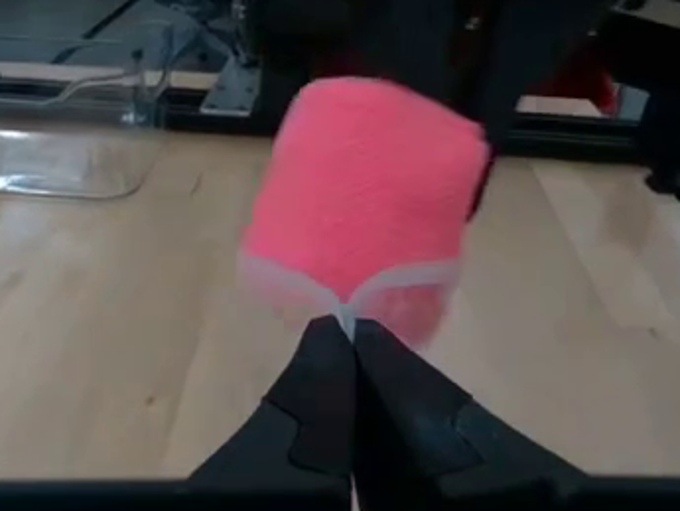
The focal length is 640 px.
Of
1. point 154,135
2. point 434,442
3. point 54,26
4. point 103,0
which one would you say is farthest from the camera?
point 103,0

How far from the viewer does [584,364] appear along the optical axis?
15.37 inches

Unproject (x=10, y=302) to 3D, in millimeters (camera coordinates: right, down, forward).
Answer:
(-207, 30, 385)

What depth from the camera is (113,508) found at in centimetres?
3.4

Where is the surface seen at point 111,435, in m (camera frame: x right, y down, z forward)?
(-0.114, 0.089, 0.312)

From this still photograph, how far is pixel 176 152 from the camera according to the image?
0.583m

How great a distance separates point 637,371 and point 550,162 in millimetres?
290

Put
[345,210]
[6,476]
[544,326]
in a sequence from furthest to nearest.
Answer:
1. [544,326]
2. [6,476]
3. [345,210]

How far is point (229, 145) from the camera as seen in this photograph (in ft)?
1.981

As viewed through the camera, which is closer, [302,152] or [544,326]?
[302,152]

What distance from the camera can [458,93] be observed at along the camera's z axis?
0.538 ft

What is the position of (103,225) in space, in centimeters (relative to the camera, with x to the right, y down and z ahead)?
(-17.9, -2.2, 46.8)

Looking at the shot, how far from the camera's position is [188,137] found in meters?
0.615

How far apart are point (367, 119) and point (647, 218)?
1.565ft

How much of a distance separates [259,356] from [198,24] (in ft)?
9.743

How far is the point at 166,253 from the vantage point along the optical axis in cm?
44.5

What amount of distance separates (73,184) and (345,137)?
43.1 centimetres

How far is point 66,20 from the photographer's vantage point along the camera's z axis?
355.5 cm

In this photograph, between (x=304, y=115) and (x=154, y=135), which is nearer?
(x=304, y=115)

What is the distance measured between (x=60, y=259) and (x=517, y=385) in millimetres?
307

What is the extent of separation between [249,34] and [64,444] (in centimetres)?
40.5

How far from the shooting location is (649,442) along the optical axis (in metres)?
0.344

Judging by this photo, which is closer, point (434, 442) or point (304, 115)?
point (434, 442)
